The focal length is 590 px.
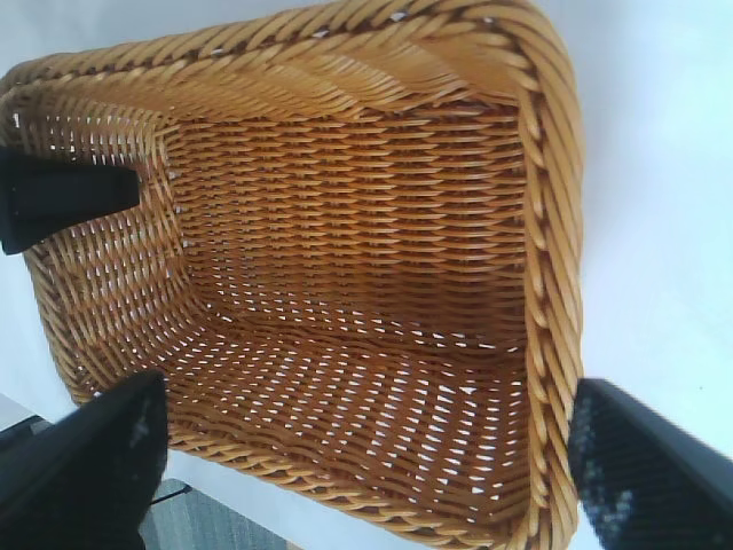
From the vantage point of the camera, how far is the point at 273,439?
10.49 inches

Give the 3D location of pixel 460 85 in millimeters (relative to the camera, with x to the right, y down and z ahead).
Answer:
(36, -73, 227)

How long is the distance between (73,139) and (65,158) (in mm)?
11

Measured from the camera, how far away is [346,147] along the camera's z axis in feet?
0.895

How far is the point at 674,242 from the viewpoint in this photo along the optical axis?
0.716 ft

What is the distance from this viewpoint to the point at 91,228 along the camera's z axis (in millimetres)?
320

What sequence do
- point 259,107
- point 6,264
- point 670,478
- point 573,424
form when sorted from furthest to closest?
point 6,264, point 259,107, point 573,424, point 670,478

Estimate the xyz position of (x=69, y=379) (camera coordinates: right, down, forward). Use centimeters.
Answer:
(-16.4, 5.9, 32.1)

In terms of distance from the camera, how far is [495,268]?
25.3 centimetres

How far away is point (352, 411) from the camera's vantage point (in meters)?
0.270

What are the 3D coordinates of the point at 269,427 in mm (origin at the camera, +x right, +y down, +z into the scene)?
(-47, 74, 275)

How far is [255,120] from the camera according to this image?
29.7 cm

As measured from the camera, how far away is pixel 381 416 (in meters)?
0.263

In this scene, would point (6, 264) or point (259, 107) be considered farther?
point (6, 264)

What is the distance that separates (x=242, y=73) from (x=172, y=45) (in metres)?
0.028

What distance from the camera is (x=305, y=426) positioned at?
27.0 centimetres

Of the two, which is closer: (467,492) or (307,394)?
(467,492)

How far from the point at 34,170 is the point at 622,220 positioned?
264 mm

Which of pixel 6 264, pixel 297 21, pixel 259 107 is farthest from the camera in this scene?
pixel 6 264

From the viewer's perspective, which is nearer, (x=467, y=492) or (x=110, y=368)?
(x=467, y=492)

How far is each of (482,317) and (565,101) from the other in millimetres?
136

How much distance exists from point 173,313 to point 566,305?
0.265 m

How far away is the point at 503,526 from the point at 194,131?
24.9cm
